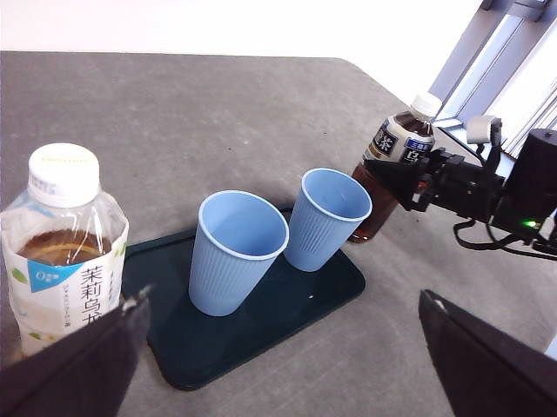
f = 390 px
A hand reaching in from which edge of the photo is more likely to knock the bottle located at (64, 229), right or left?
Left

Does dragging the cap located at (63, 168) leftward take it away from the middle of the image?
Yes

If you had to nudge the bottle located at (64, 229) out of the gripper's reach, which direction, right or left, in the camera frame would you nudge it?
Left

